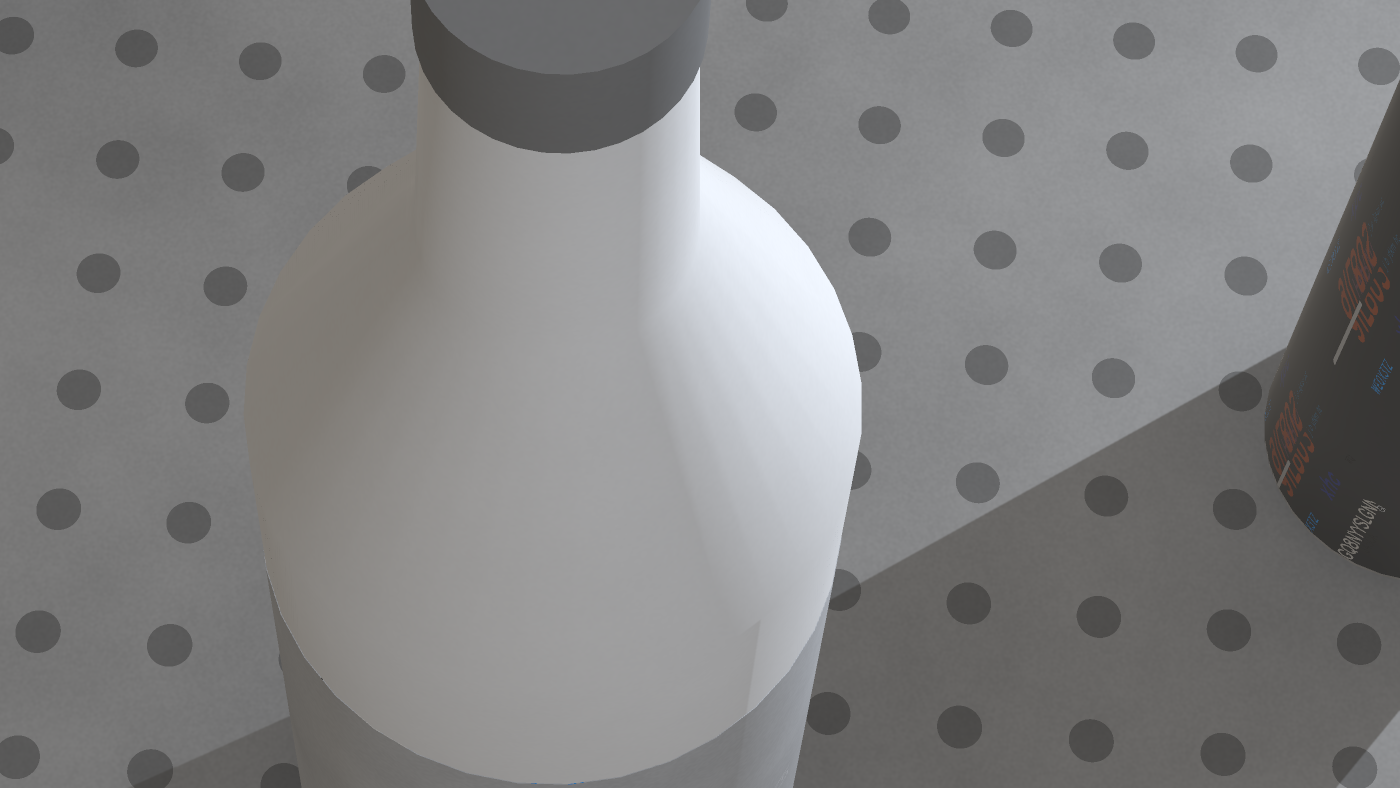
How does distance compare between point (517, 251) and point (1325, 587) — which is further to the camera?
point (1325, 587)

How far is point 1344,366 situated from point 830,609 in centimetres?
10.0

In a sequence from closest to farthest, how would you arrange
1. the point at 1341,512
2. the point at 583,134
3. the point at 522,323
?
1. the point at 583,134
2. the point at 522,323
3. the point at 1341,512

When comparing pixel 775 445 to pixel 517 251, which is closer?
pixel 517 251

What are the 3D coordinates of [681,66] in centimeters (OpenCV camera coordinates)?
(-0.2, -3.2, 40.8)

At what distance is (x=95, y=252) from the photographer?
0.718 m

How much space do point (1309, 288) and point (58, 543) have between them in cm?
22.1

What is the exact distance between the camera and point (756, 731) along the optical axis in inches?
21.39

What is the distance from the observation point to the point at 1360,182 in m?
0.630

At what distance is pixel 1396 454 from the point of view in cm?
65.7

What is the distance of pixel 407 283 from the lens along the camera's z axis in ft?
1.516

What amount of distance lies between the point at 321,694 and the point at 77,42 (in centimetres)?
22.9

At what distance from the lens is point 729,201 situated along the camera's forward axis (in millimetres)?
479

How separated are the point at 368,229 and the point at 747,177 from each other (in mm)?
257

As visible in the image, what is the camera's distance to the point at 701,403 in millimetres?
470

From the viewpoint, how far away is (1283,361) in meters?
0.695

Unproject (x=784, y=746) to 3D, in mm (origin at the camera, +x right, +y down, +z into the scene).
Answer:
(12, 49, 571)

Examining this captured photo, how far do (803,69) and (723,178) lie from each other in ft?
0.819

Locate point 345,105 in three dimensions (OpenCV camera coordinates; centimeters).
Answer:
(-6.3, -5.1, 73.1)

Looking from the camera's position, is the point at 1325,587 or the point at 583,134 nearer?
the point at 583,134

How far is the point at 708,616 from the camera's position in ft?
1.614

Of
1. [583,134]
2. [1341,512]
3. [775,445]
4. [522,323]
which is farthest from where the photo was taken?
[1341,512]

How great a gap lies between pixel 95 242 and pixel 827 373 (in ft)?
0.826
